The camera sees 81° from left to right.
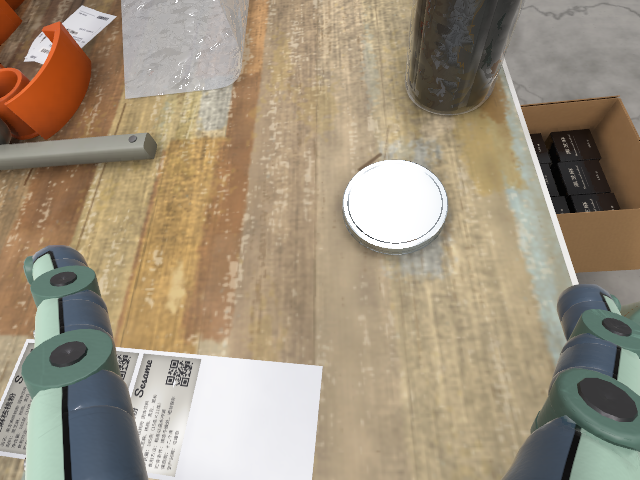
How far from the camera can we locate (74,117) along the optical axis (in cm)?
44.1

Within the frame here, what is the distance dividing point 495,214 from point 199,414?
0.940ft

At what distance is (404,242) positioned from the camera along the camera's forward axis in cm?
30.7

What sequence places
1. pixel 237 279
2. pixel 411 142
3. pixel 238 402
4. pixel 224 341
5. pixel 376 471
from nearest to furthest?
1. pixel 376 471
2. pixel 238 402
3. pixel 224 341
4. pixel 237 279
5. pixel 411 142

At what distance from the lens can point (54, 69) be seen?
1.350 ft

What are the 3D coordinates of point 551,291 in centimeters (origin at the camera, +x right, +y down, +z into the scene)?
(17.7, 3.9, 28.8)

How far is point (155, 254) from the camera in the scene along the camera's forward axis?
0.346 m

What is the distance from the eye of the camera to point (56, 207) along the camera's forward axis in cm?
38.5

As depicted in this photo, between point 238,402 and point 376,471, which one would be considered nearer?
point 376,471

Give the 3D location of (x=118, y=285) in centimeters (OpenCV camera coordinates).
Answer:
(-18.0, 4.1, 33.7)

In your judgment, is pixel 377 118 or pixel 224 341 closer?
pixel 224 341

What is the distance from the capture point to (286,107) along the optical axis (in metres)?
0.406

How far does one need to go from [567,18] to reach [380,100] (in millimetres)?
1573

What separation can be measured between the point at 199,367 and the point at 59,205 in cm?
23.7

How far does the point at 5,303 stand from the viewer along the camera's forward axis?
0.343 meters

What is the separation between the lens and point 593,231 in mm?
832

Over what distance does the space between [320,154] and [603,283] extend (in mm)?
1023

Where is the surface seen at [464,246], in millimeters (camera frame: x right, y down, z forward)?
(120, 5, 312)

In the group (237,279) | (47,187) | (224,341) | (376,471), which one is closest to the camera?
(376,471)

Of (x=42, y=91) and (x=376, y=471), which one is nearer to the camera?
(x=376, y=471)

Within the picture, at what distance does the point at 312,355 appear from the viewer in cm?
29.0

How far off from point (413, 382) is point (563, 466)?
0.796 feet

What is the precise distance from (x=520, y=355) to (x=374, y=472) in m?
0.131
